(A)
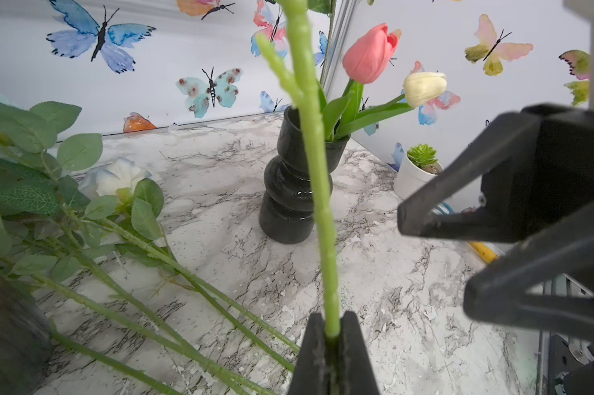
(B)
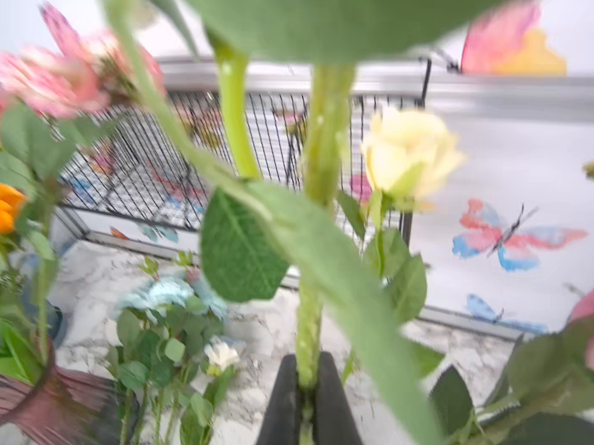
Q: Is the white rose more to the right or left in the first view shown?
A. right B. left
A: B
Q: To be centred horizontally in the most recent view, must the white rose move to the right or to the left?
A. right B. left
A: B
